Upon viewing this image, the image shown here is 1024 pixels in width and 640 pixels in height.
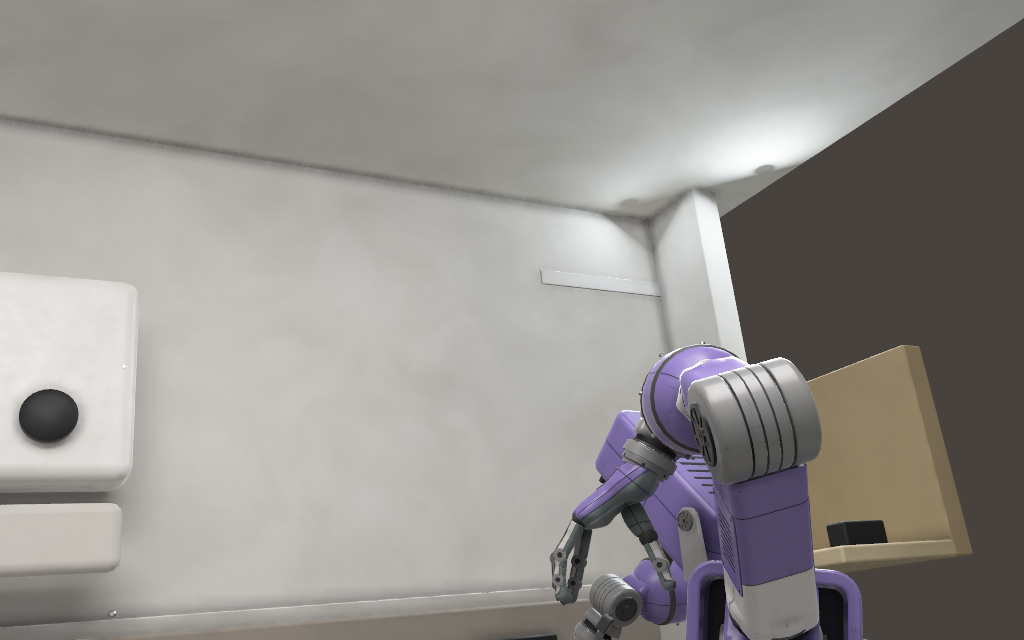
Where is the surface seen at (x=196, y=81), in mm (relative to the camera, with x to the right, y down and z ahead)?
(-766, -579, 2212)

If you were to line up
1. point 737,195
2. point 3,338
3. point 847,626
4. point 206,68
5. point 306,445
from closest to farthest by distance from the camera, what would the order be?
point 847,626, point 3,338, point 206,68, point 306,445, point 737,195

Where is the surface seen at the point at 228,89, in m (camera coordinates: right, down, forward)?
(-0.702, -0.570, 2.255)

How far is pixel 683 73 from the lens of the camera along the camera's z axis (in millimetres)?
2382

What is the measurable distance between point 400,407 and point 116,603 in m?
0.850

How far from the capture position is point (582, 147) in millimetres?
2693

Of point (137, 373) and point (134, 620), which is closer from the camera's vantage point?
point (134, 620)

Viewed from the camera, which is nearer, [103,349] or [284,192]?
[103,349]

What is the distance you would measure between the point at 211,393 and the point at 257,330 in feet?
0.692

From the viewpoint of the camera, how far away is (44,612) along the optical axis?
196.4 cm

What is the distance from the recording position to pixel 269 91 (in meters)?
2.280

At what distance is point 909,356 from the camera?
2.376 m

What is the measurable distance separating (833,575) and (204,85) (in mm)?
1891

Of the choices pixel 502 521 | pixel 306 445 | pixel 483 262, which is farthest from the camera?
pixel 483 262

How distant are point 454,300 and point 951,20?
151.4 centimetres

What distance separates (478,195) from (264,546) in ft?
4.162

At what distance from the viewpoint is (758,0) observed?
213.0 cm

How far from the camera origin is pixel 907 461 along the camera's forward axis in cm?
233.9

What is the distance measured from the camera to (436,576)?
94.76 inches

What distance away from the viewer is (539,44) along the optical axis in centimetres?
220.7

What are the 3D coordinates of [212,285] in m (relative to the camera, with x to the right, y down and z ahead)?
(-0.785, -0.090, 2.389)

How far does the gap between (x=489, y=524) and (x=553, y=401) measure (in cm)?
44.2

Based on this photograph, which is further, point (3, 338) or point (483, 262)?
point (483, 262)
